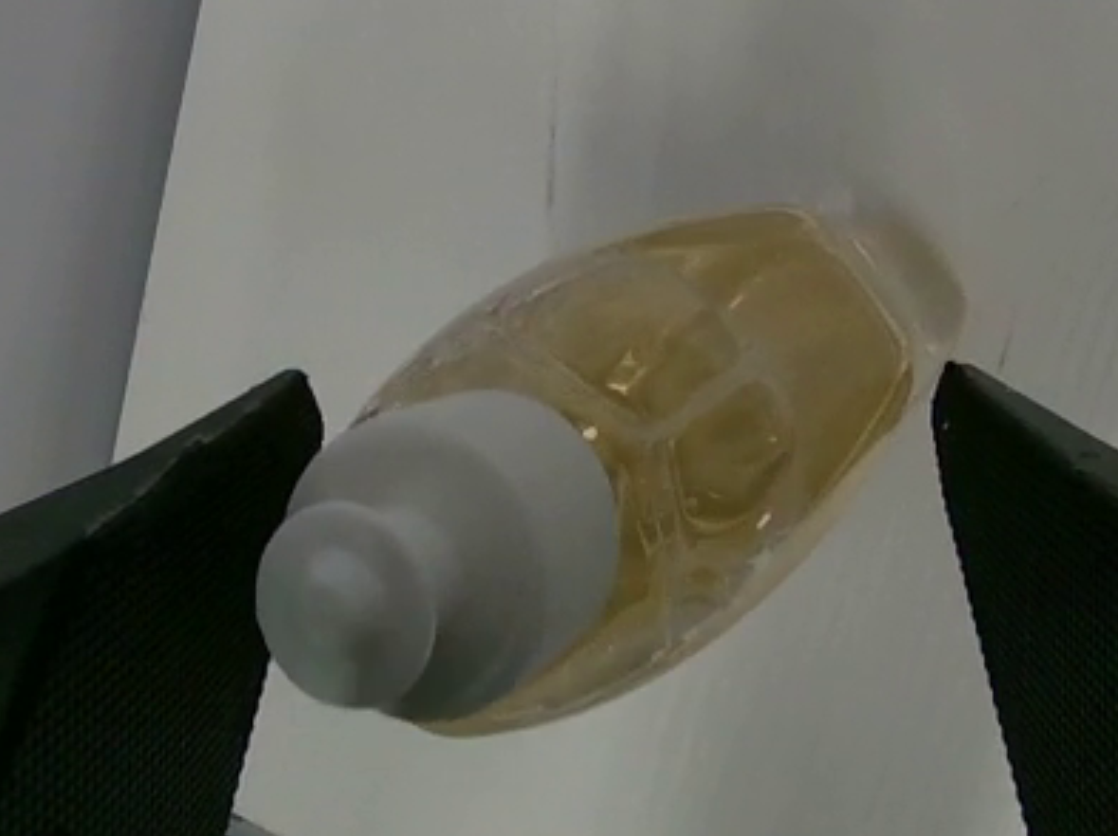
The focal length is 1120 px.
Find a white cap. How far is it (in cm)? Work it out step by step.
Position in the image: (442, 553)
Opposite edges: (436, 399), (436, 717)
Span in pixels = 717 - 399 = 318 px
True span: about 2.6 cm
Depth = focal length * true span / span in pixels = 1120 * 2.6 / 318 = 9.2 cm
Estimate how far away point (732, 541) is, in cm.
13.1
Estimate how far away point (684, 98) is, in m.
0.278
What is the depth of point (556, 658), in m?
0.096
